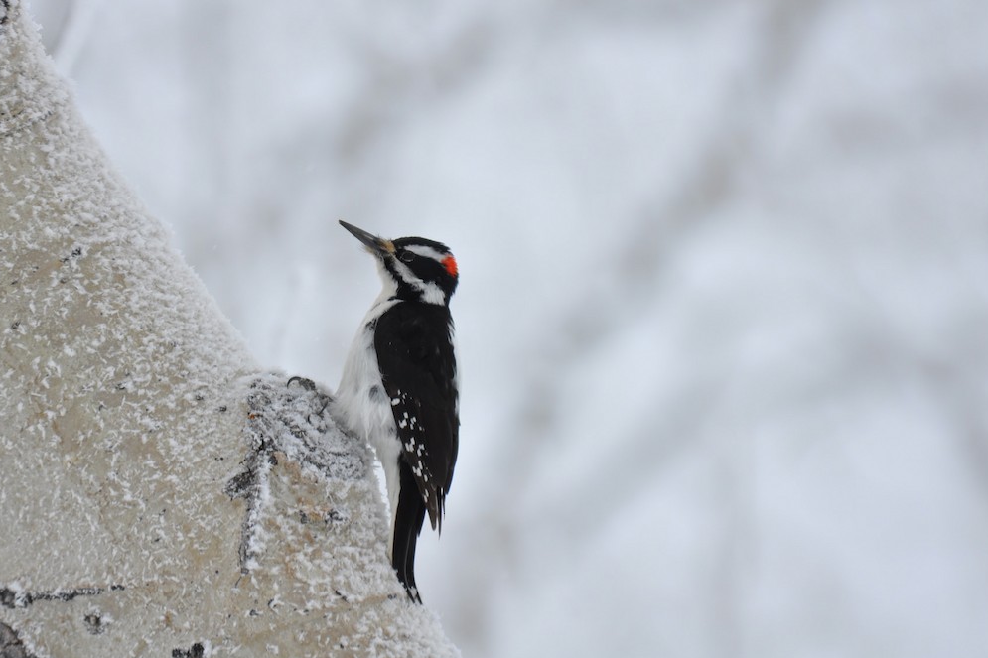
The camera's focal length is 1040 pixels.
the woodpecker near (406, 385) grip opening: 6.7 cm
